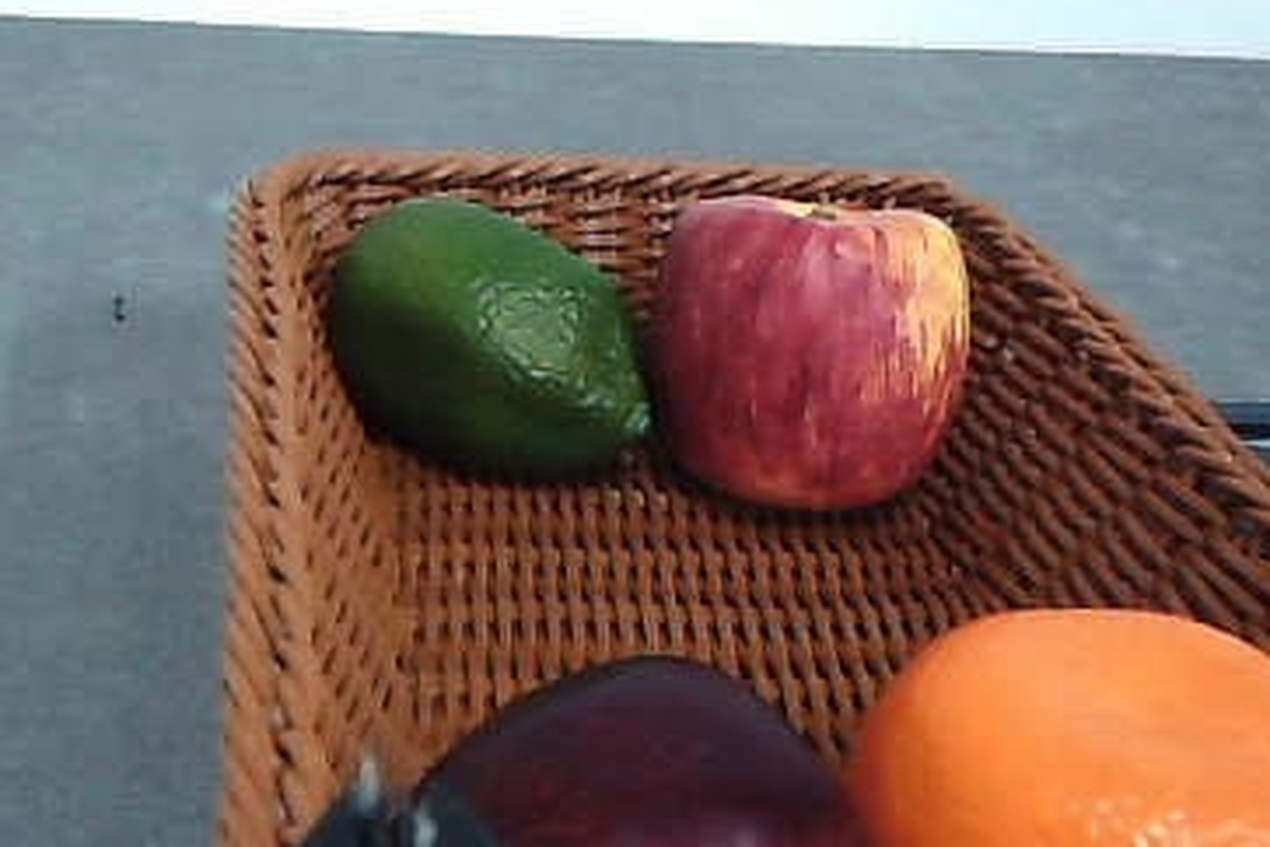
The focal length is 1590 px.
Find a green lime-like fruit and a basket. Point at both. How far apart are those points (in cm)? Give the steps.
Green lime-like fruit: pixel (488, 341), depth ≈ 35.1 cm
Basket: pixel (299, 526), depth ≈ 26.3 cm
Gap across the image ≈ 5.1 cm
Depth gap = 35.1 - 26.3 = 8.8 cm
Straight-line distance = sqrt(gap across the image^2 + depth gap^2) = sqrt(5.1^2 + 8.8^2) = 10.2 cm
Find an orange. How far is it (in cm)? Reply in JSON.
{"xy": [1135, 841], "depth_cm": 21.1}
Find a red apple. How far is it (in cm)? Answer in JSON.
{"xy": [816, 348], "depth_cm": 33.7}
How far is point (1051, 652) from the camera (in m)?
0.242
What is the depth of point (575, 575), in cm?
35.0
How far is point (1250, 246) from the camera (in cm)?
56.9
